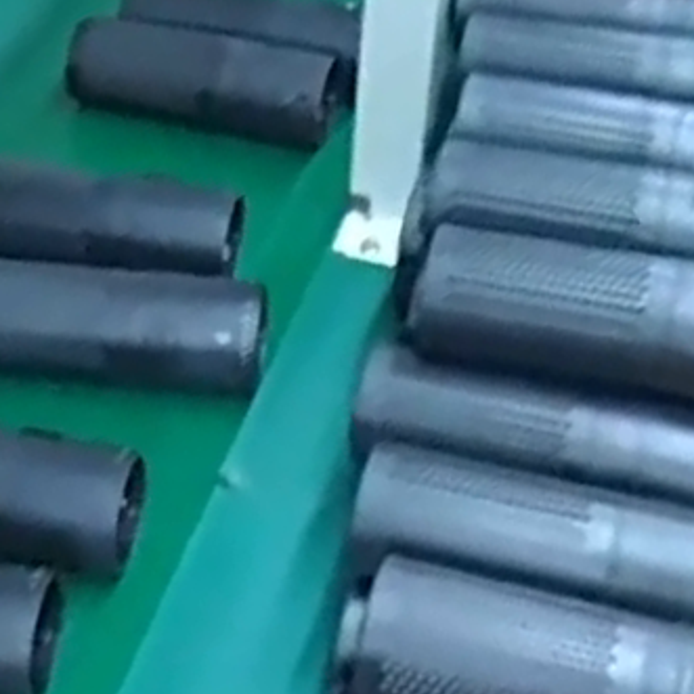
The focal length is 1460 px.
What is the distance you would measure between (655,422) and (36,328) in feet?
1.017

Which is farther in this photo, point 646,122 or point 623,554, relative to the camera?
point 646,122

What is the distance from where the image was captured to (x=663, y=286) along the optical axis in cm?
58.3

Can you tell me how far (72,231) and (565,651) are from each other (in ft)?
1.258

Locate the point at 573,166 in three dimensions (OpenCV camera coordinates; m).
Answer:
(0.098, -0.079, 0.644)

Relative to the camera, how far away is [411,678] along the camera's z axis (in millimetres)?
522

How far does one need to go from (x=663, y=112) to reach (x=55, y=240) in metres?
0.323

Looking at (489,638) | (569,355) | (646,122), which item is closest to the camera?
(489,638)

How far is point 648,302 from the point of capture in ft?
1.897

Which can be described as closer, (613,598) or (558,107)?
(613,598)

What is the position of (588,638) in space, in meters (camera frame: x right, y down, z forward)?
(0.083, 0.101, 0.517)

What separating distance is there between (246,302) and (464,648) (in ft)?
0.840

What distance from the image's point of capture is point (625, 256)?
1.965 feet

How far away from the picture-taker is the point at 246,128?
2.928ft

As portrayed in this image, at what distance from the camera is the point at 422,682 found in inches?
20.44

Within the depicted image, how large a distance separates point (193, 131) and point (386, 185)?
16.1 cm

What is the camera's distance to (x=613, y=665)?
510 mm

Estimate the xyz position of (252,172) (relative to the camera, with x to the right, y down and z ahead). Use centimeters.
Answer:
(-5.8, -10.6, 88.6)

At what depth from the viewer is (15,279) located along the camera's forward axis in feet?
2.360

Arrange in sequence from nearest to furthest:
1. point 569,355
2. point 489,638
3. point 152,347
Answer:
point 489,638 < point 569,355 < point 152,347

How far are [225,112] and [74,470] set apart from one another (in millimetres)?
339

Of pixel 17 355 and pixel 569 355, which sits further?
pixel 17 355

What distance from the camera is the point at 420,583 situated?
532 mm
